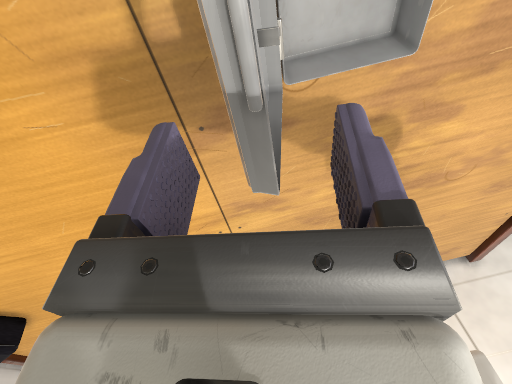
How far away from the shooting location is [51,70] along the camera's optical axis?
1.037 feet

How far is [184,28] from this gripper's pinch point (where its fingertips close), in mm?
258

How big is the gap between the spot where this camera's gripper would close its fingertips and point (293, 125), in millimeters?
331

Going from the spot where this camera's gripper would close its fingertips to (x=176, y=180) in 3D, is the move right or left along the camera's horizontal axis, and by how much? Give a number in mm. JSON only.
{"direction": "left", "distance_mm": 36}

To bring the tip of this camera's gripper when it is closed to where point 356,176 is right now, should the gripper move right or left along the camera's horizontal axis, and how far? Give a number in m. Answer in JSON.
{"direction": "right", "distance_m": 0.031}

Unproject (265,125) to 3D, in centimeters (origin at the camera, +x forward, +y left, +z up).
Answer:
(16.5, -0.6, 4.1)

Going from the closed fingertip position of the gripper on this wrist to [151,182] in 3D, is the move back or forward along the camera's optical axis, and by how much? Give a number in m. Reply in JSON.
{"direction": "back", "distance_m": 0.032}

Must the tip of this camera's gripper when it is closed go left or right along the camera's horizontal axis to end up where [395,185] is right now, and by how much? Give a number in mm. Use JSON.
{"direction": "right", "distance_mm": 40}

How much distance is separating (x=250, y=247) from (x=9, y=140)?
46.6cm

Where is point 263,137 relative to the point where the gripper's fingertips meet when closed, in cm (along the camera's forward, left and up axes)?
(4.4, -0.4, 1.3)

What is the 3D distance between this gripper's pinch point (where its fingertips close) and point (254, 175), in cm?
7.7

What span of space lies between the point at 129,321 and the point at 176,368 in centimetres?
1.7

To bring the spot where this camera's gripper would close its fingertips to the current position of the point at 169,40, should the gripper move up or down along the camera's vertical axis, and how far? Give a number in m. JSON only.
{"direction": "up", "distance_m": 0.156}

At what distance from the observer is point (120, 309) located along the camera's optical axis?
0.062 metres

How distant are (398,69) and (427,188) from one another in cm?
38.6

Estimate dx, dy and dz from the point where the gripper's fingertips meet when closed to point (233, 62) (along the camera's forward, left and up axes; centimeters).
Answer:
(0.8, 1.3, 4.4)

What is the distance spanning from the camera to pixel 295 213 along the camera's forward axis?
64.5 cm

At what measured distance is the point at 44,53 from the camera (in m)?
0.302

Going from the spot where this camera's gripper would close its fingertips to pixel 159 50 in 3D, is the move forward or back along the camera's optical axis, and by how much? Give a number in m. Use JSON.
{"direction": "forward", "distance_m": 0.192}

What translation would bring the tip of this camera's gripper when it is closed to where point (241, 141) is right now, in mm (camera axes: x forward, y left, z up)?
(50, 11, 11)
